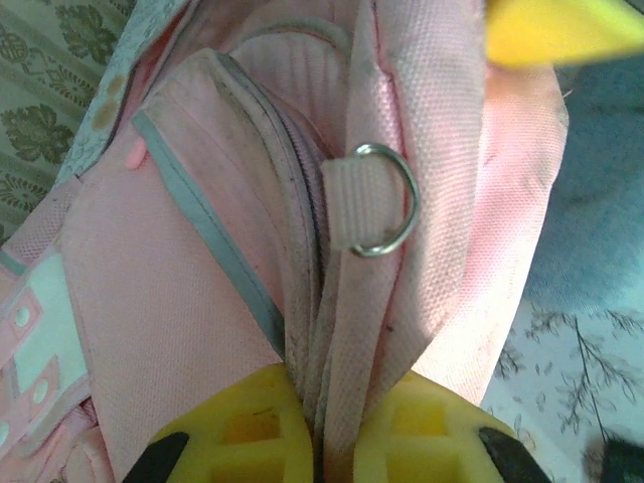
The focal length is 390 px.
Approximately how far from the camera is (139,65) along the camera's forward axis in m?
0.437

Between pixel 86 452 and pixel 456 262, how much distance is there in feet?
0.600

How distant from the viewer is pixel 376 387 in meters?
0.065

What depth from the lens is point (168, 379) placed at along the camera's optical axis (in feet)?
0.454

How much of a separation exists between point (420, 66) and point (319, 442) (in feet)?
0.205

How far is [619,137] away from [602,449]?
12.9 cm

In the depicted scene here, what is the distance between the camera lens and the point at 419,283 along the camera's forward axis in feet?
0.200

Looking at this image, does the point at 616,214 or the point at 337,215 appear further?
the point at 616,214

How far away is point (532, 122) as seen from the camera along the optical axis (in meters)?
0.102

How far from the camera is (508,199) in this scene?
10.0cm

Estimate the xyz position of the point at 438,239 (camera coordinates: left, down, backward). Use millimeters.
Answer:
(-18, 0, -62)

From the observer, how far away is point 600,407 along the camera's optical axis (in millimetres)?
163

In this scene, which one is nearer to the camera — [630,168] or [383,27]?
[383,27]

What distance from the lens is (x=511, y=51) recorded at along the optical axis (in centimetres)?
9.6

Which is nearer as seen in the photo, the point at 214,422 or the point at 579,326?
the point at 214,422

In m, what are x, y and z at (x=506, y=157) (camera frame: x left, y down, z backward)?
(-0.047, -0.022, -0.100)
